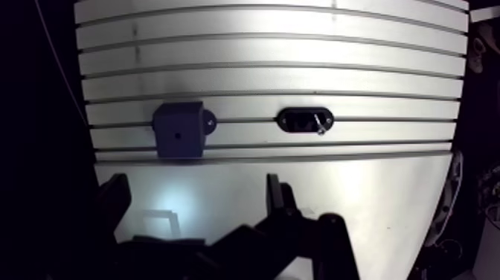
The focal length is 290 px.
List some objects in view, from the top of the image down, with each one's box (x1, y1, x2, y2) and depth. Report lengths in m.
1. shoe: [467, 37, 486, 74]; 1.238 m
2. purple box: [153, 101, 205, 159]; 0.439 m

